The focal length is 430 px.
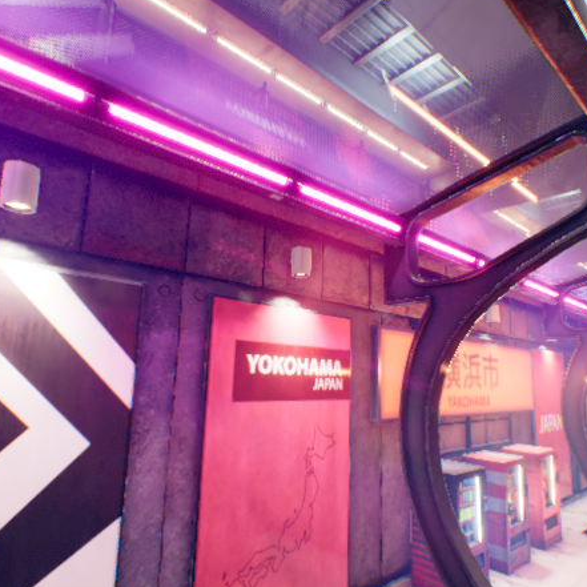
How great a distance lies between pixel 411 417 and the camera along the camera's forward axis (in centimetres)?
634

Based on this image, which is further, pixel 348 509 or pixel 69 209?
pixel 348 509

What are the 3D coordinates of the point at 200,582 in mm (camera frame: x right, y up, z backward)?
(-1080, -3369, -4901)

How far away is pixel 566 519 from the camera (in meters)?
11.1

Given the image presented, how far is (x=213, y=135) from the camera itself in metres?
4.68

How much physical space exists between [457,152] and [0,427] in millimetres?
21734

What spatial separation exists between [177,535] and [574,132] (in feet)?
22.3

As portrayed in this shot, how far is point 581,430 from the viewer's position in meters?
10.5

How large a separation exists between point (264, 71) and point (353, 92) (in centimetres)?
344

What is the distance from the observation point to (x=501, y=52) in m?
13.5

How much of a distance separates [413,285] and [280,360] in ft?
7.95

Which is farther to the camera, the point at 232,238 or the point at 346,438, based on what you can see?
the point at 346,438

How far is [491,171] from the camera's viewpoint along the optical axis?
5.99 meters

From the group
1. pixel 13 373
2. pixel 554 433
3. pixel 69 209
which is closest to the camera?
pixel 13 373

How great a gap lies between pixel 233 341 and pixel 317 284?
1.91 m

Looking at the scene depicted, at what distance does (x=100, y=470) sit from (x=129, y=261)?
227 centimetres

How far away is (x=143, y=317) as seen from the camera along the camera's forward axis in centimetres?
501

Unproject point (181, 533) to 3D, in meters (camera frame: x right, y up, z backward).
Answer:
(-1.31, -2.83, -4.98)

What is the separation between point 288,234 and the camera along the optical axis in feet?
21.7

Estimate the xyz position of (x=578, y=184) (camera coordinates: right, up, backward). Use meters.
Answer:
(12.73, 4.85, -18.79)

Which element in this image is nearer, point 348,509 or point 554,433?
point 348,509

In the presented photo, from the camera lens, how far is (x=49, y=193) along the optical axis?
178 inches

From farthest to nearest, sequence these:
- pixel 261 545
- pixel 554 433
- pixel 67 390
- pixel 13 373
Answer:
1. pixel 554 433
2. pixel 261 545
3. pixel 67 390
4. pixel 13 373
